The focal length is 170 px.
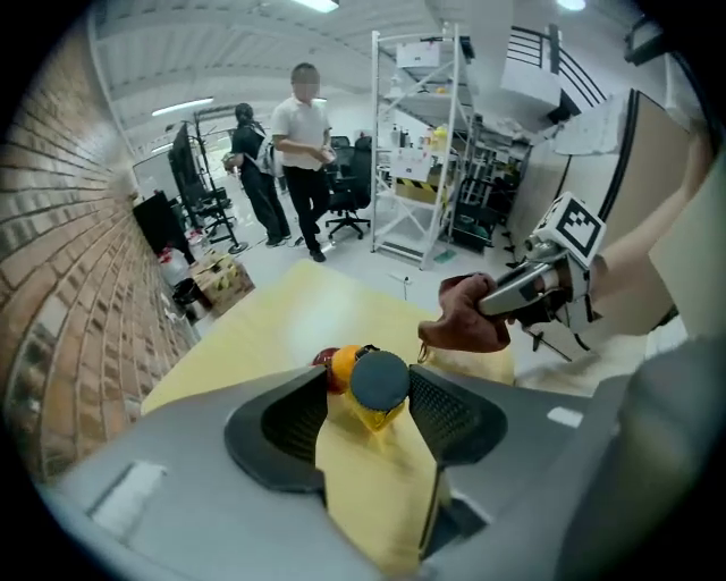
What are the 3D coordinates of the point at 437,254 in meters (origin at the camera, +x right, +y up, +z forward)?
(0.800, 0.339, 1.825)

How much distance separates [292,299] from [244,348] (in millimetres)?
154

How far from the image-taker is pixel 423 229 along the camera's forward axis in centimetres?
139.9

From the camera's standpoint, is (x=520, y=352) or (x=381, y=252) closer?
(x=520, y=352)

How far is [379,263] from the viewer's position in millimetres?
1707

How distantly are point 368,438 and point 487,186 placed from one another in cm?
231.1

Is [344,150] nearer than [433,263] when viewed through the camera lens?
No

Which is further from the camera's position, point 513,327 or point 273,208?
point 273,208

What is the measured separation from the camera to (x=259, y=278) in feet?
5.073

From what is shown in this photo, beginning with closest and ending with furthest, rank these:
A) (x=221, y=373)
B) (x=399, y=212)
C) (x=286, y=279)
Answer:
(x=221, y=373)
(x=286, y=279)
(x=399, y=212)

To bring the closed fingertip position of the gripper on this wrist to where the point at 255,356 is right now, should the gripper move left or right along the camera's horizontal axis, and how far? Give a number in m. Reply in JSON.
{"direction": "left", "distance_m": 0.222}

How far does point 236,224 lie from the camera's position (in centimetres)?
254.5

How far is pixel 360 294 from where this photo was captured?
16.01 inches

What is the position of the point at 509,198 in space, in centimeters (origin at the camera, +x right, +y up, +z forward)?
(292.3, 176.8, 264.7)

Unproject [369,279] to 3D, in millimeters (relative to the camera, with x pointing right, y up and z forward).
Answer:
(31, 48, 1548)

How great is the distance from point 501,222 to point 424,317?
3707 mm

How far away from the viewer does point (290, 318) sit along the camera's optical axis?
354mm

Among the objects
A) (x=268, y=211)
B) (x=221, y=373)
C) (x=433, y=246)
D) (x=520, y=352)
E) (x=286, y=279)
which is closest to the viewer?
(x=221, y=373)

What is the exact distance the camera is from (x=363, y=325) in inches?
13.66

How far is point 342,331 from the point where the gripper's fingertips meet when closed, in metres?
0.235

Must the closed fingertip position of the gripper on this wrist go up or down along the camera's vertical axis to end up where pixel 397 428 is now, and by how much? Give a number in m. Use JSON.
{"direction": "down", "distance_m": 0.163}

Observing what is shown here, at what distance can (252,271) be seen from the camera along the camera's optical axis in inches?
63.81

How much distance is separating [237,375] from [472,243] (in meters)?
2.315

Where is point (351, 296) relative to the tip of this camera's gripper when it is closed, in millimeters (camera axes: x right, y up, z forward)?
(-43, 25, 292)

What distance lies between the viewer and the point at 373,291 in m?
0.416

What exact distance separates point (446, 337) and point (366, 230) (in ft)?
6.930

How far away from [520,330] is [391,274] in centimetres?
122.3
